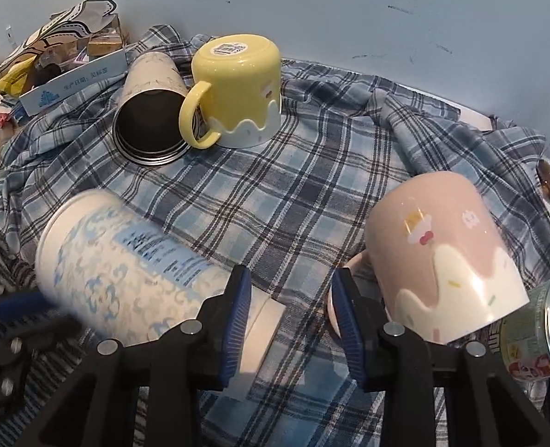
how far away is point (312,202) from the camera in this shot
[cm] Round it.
23 cm
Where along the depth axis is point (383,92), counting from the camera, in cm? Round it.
27 cm
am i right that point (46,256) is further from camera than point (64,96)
no
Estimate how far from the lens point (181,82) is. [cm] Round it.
25 cm
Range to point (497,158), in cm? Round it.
22 cm
